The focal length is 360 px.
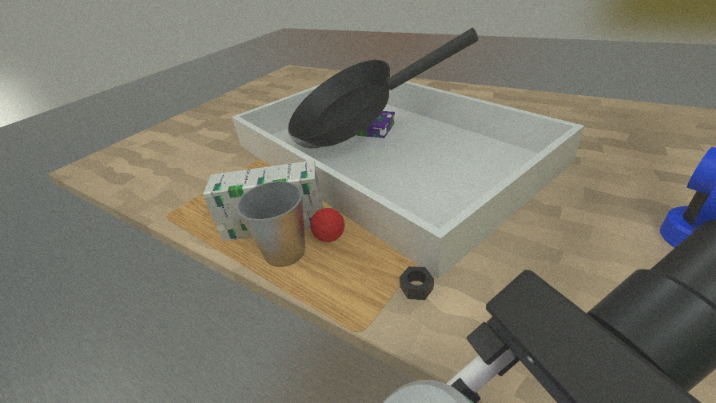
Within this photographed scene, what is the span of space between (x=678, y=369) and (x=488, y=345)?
92mm

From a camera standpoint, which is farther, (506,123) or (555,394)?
(506,123)

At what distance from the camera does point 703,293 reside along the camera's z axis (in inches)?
6.64

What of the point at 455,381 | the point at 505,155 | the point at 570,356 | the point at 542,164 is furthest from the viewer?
the point at 505,155

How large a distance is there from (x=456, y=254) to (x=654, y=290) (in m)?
0.324

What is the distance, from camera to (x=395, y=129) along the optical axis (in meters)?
0.864

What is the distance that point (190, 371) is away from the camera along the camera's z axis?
4.224 feet

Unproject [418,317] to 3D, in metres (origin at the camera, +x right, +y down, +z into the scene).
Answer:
(0.074, 0.143, 0.446)

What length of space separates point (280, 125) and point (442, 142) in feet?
1.322

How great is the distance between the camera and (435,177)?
68.3 cm

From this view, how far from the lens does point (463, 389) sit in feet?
0.732

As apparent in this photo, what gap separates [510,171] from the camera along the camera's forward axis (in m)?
0.676

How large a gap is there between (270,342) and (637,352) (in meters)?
1.345

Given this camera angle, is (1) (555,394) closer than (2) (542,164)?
Yes

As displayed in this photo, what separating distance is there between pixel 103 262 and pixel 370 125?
1.687 meters

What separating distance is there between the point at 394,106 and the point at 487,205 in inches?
21.46

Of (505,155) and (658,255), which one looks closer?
(658,255)

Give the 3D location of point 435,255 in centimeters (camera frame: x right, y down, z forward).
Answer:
(10.1, 7.0, 47.3)

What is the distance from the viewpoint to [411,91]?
90.0cm

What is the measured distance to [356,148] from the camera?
80.5 cm

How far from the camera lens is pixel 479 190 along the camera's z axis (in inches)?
25.09

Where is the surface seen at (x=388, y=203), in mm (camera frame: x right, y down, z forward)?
(44, 3, 514)

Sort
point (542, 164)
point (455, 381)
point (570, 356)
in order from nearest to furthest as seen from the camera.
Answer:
1. point (570, 356)
2. point (455, 381)
3. point (542, 164)
